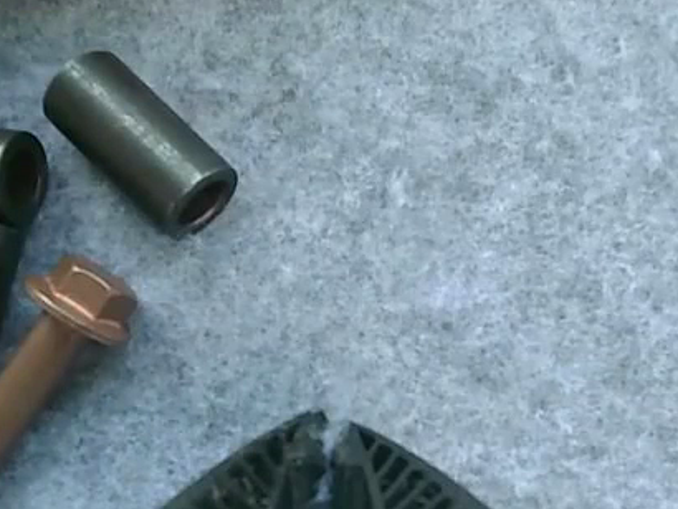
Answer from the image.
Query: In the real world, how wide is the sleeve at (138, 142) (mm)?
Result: 17mm
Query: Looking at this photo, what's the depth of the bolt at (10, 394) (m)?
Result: 0.127m
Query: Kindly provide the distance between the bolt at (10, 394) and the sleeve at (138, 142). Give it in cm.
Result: 4.8cm
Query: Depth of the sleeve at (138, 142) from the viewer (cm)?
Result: 13.4cm
